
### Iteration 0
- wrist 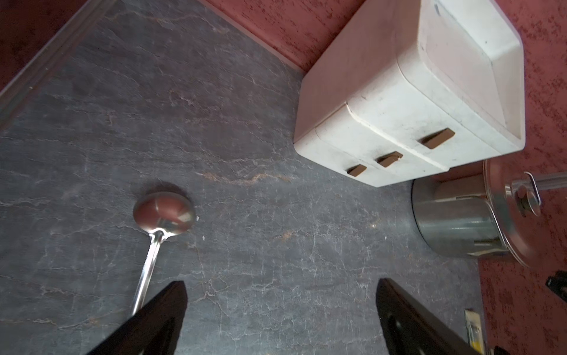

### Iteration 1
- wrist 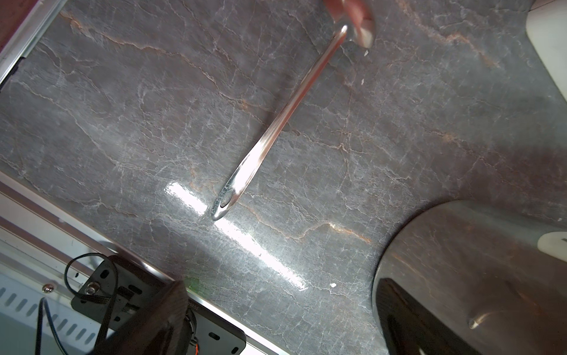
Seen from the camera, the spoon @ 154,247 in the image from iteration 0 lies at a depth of 23.9 cm.
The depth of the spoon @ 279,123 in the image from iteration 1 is 22.5 cm.
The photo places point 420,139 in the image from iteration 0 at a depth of 30.5 cm.
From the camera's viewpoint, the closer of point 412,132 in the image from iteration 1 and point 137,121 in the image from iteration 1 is point 137,121 in the image from iteration 1.
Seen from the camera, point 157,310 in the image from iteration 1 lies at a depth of 7.5 cm.
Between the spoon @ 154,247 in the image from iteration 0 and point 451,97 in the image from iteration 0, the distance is 38.7 cm.
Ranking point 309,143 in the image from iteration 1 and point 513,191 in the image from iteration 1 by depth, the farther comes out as point 513,191 in the image from iteration 1.
